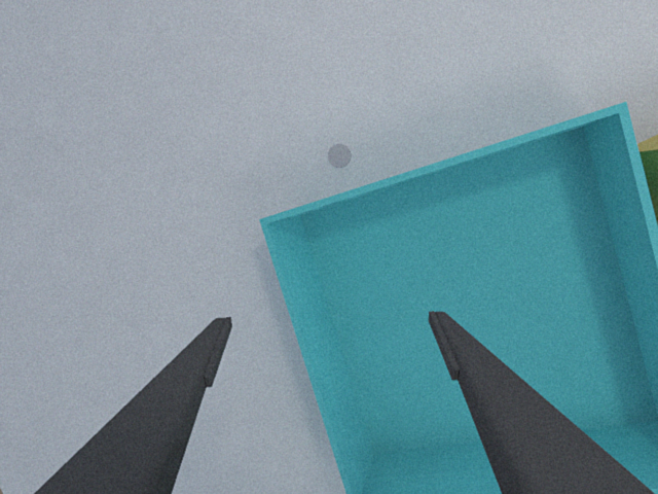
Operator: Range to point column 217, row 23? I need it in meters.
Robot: 0.424 m
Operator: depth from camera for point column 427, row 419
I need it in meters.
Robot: 0.425 m
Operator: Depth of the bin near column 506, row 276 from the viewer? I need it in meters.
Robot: 0.382 m
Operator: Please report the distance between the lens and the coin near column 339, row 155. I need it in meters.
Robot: 0.408 m
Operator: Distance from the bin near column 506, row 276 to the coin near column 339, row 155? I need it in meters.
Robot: 0.187 m
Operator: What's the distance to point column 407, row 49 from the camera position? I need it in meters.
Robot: 0.378 m
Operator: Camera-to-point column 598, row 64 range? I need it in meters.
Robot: 0.340 m
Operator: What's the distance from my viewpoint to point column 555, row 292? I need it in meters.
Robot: 0.373 m
